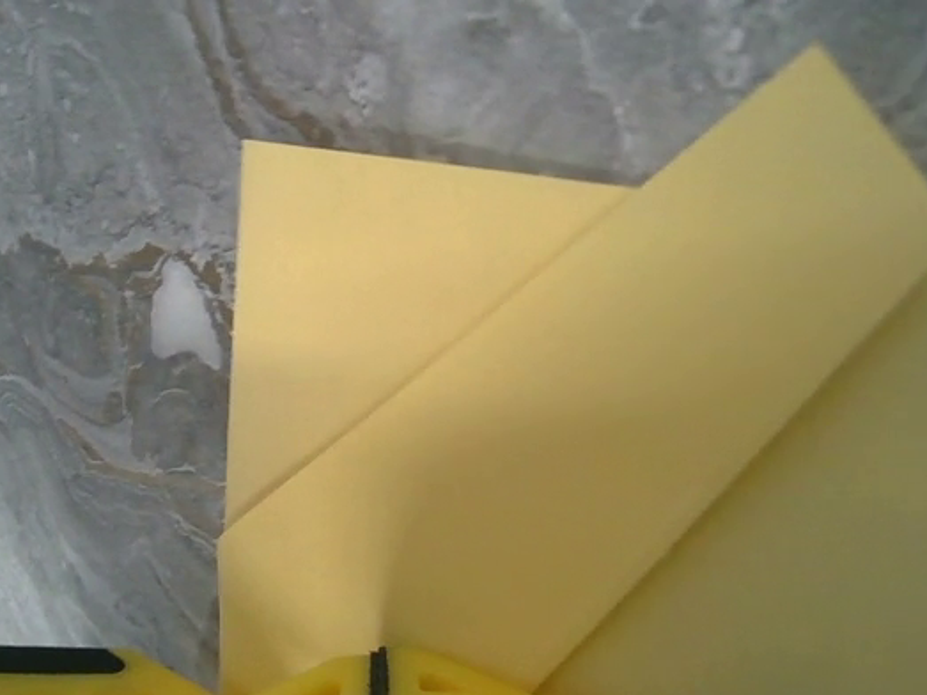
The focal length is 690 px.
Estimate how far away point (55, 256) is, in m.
0.149
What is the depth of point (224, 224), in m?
0.107
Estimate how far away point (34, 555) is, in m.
0.189
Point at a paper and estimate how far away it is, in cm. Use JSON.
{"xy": [488, 513], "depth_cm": 7.9}
